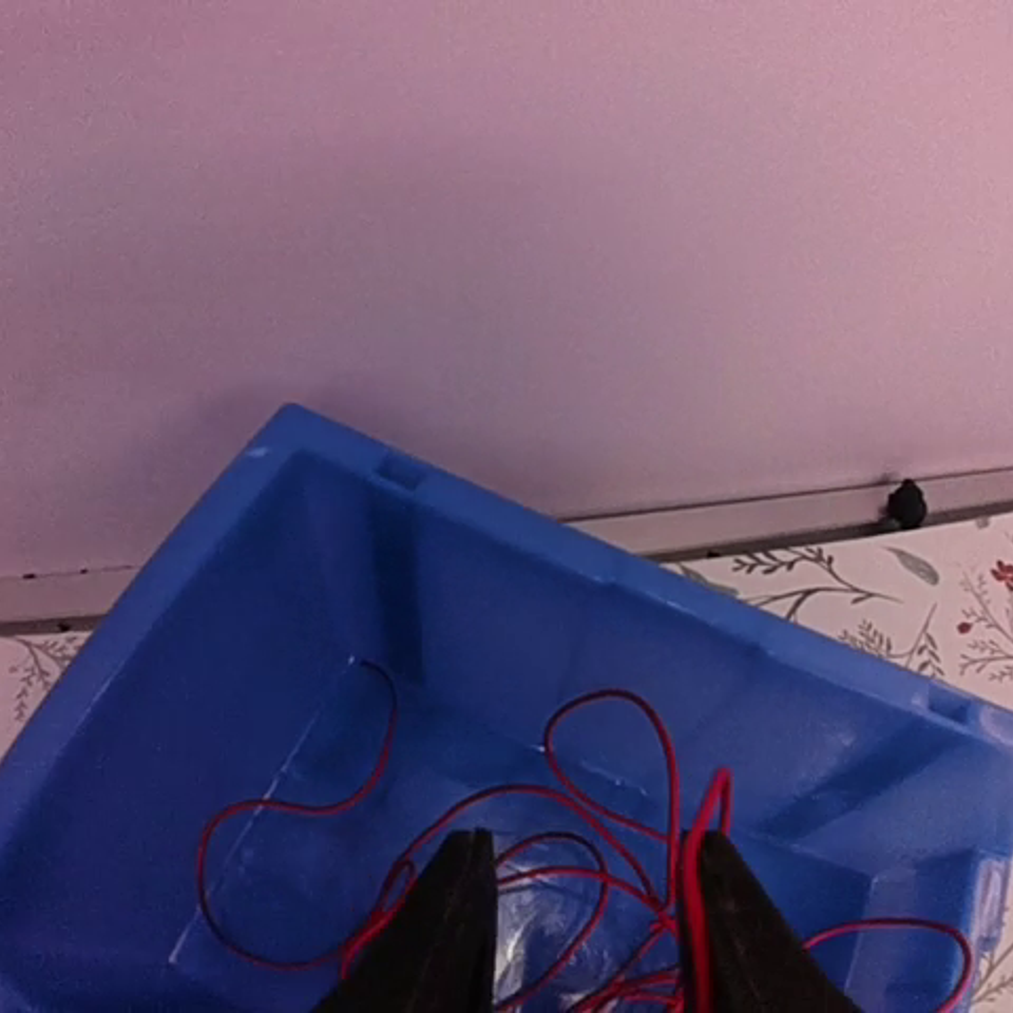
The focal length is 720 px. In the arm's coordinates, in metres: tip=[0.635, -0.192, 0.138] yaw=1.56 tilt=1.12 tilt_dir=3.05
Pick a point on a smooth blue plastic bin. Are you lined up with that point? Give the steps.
Smooth blue plastic bin: at (330, 553)
Spot straight below the gripper: (513, 923)
Gap right in the image ≈ -0.060 m
Gap up in the image ≈ 0.086 m
Image right, in the arm's axes = (cos(yaw), sin(yaw)) = (cos(1.56), sin(1.56)) = (0.011, 1.000)
Image up, in the arm's axes = (-sin(yaw), cos(yaw)) = (-1.000, 0.011)
Move = gap right × image right + gap up × image up = -0.060 × (0.011, 1.000) + 0.086 × (-1.000, 0.011) = (-0.087, -0.059) m
Target = tip + move = (0.635, -0.192) + (-0.087, -0.059) = (0.548, -0.251) m
Length of the move = √((-0.087)² + (-0.059)²) = 0.105 m
Lined up (within 0.02 m)? 0.105 ≥ 0.02, so no
